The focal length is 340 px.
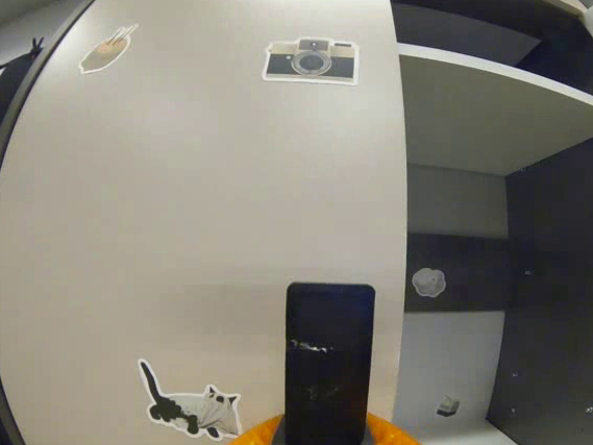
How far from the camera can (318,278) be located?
5.65 inches

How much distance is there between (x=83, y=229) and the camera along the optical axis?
0.15 m

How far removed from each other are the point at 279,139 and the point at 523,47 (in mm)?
423

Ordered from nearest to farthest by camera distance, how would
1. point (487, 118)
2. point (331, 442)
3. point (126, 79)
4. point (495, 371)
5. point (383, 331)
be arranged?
point (331, 442) → point (383, 331) → point (126, 79) → point (487, 118) → point (495, 371)

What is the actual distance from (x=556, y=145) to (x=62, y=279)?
0.47m

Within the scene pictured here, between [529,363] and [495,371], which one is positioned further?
[495,371]

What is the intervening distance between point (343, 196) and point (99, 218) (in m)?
0.12

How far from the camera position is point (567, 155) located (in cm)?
28.7

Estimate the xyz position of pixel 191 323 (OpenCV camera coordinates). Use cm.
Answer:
(-4.9, 5.2, 14.2)

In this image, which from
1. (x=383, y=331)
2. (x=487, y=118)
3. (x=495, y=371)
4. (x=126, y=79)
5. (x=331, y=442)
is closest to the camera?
(x=331, y=442)

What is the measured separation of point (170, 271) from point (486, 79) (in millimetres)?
266

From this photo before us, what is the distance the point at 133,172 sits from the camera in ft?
0.52

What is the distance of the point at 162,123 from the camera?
0.16 metres

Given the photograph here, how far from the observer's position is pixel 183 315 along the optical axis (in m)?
0.14

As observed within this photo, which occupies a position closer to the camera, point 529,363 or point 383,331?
point 383,331

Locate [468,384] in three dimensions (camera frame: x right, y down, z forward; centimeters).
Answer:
(25.0, 25.9, 38.2)

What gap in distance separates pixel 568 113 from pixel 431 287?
0.989 ft

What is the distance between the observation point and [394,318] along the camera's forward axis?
140 millimetres

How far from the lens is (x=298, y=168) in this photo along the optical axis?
0.508 ft

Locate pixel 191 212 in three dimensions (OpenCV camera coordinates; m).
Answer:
(-0.050, -0.006, 0.152)

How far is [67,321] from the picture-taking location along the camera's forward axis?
5.66 inches

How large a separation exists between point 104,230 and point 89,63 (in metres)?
0.14

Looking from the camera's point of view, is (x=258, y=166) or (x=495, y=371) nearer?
(x=258, y=166)
